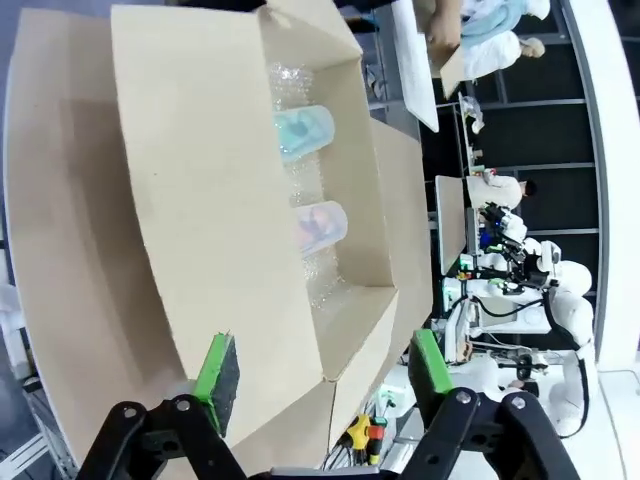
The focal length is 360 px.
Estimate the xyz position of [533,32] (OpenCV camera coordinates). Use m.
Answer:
(2.832, -2.814, 3.622)

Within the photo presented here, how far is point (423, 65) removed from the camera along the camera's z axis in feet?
4.810

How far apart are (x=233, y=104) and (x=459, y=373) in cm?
112.1

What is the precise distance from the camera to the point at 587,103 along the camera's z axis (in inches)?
135.83

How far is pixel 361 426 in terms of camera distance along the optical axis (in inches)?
35.58

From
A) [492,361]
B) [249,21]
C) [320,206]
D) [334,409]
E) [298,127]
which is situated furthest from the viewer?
[492,361]

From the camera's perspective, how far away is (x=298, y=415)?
0.481m

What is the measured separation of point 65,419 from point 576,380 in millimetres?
1175

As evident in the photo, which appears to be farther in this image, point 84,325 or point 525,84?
point 525,84

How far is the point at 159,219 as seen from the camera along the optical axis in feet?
0.670

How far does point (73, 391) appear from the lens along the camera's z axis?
0.216m

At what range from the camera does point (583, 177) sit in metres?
3.708

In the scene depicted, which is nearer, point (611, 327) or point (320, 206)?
point (320, 206)

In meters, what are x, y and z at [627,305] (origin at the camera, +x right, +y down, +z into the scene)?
(3.948, 0.771, 3.405)

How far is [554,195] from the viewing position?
3.967 m

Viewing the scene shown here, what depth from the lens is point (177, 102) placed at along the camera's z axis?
21.1cm

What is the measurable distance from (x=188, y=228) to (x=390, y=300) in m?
0.355

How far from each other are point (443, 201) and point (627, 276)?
3.421m

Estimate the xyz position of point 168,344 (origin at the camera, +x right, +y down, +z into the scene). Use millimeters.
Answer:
(-138, 91, 305)

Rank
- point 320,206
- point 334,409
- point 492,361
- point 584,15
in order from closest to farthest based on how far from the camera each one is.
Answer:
point 334,409, point 320,206, point 492,361, point 584,15

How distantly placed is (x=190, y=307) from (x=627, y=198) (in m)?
4.936

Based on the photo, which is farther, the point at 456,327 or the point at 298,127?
the point at 456,327

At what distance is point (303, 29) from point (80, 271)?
1.028ft
